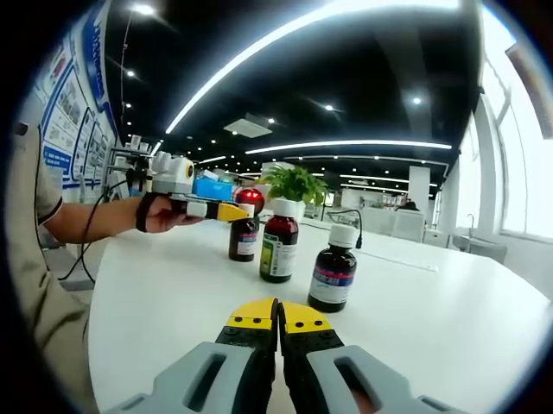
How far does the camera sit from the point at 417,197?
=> 406.4 centimetres
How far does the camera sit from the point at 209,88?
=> 243.3 centimetres
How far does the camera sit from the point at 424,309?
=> 17.2 centimetres
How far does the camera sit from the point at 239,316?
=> 8.1 centimetres
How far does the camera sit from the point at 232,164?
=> 547.9 centimetres
